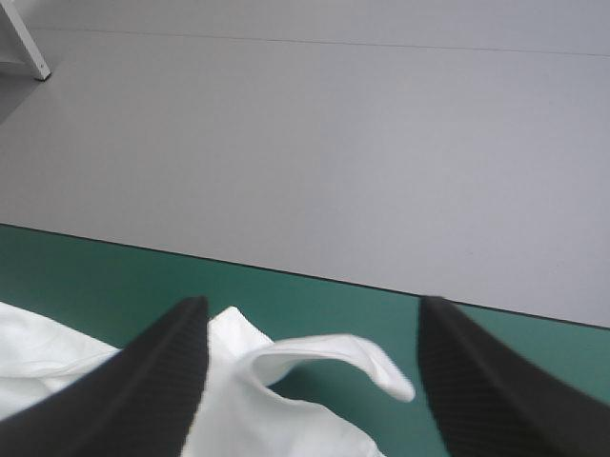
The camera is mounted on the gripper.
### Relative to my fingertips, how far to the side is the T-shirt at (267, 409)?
left by 2.5cm

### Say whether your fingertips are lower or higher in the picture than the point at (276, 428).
higher

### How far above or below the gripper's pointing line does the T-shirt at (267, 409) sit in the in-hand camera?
down by 15.6cm

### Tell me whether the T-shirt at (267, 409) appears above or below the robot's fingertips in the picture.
below

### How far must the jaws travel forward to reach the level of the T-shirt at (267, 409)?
13.5cm

